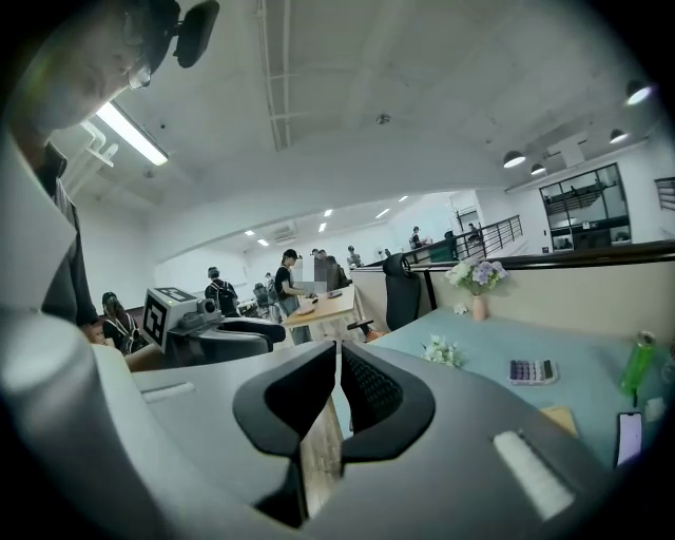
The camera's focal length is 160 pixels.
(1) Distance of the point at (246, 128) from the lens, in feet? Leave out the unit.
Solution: 5.4
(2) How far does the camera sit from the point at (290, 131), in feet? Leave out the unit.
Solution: 7.0
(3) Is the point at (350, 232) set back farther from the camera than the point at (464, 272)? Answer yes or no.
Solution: yes
